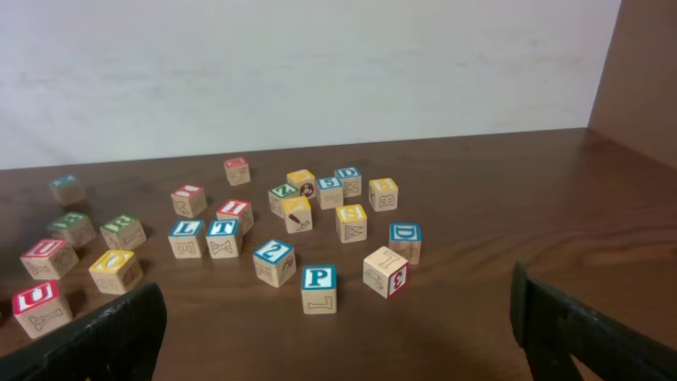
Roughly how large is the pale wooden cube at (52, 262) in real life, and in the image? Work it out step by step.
Physical span ≈ 4.2 cm
Edge pixels: (38, 243), (62, 275)
Span in the image = √((62 - 38)² + (275 - 243)²) = 40 px
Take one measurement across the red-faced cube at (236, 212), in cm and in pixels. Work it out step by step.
Physical span ≈ 4.1 cm
Edge pixels: (223, 204), (253, 223)
Span in the image = √((253 - 223)² + (223 - 204)²) = 36 px
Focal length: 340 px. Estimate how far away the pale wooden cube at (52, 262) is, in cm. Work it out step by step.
Distance from the camera = focal length × physical span / span in the image = 340 × 4.2 / 40 = 35.7 cm
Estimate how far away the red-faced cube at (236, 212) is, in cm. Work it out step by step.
Distance from the camera = focal length × physical span / span in the image = 340 × 4.1 / 36 = 38.7 cm
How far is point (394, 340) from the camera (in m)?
0.28
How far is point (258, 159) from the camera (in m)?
0.59
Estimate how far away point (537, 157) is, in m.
0.55
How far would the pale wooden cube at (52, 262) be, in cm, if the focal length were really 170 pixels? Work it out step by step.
Distance from the camera = focal length × physical span / span in the image = 170 × 4.2 / 40 = 17.9 cm
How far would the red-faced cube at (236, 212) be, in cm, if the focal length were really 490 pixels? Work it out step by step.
Distance from the camera = focal length × physical span / span in the image = 490 × 4.1 / 36 = 55.8 cm
